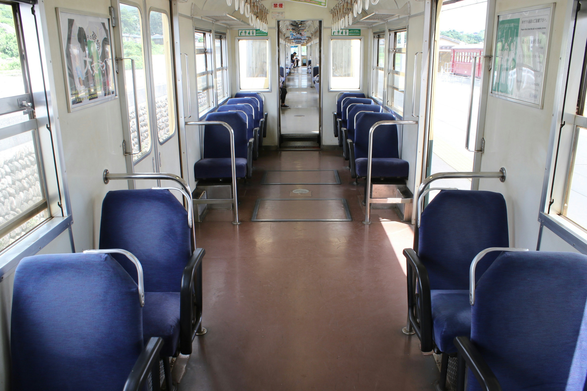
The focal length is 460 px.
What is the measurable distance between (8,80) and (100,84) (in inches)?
35.0

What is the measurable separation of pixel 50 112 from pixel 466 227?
2.30 metres

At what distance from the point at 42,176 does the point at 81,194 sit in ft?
0.92

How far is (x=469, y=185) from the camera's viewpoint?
21.0 ft

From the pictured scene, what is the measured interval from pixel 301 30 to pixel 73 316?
1874 cm

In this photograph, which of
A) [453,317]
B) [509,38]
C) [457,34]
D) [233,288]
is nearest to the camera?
[453,317]

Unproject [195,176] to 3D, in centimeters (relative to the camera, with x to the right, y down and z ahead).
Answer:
(-113, -22, 524)

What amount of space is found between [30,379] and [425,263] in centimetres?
201

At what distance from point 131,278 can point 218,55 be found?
23.0 ft

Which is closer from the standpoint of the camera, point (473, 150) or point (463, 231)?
point (463, 231)

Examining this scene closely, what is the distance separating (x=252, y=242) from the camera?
15.0 feet

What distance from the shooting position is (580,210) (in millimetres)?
2340

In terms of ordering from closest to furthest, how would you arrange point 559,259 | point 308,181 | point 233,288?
1. point 559,259
2. point 233,288
3. point 308,181

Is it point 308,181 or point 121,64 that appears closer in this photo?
point 121,64

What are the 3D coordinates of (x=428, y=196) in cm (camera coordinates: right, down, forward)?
(146, 1, 495)

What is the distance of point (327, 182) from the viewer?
672cm

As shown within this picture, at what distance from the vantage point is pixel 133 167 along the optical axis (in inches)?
136

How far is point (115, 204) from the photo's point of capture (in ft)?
8.46

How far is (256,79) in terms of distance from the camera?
912cm

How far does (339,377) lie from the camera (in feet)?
8.44

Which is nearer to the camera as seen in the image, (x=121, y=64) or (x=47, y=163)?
(x=47, y=163)

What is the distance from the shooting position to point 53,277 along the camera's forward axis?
5.68ft

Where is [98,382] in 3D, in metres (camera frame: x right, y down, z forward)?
(-0.76, 0.73, 1.78)
